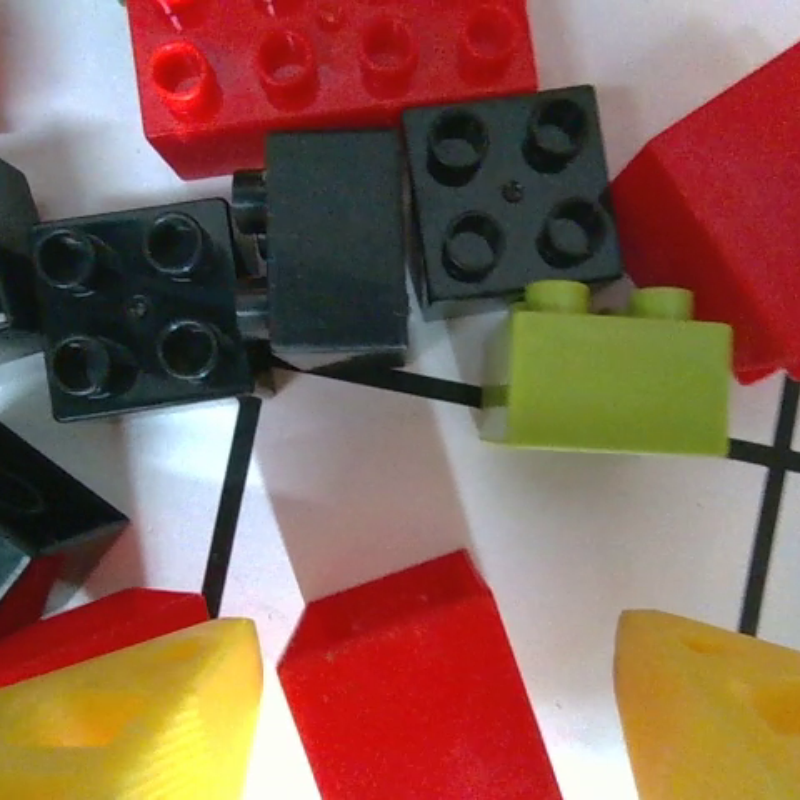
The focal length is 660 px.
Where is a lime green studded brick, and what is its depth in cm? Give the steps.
Location: (604, 375)
Endpoints: (602, 452), (610, 312)
Size in pixels = sqrt((610 - 602)^2 + (452 - 312)^2) = 140 px
Physical size: about 2.0 cm
Depth = focal length * physical size / size in pixels = 660 * 2.0 / 140 = 9.4 cm
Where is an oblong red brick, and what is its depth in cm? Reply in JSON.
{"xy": [337, 67], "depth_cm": 10.3}
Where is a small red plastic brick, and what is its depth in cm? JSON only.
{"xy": [387, 700], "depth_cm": 8.9}
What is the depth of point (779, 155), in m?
0.094
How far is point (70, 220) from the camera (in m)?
0.099
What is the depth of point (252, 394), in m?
0.110
